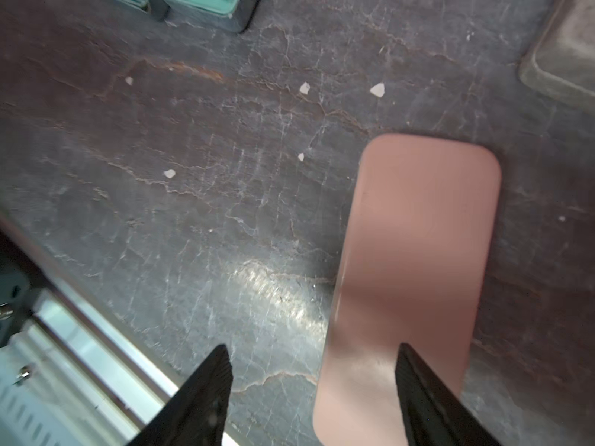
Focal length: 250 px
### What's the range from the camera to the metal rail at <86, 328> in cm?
Estimated at 21.3 centimeters.

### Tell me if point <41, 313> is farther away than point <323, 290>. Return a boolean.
True

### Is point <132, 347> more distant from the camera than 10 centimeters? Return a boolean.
True

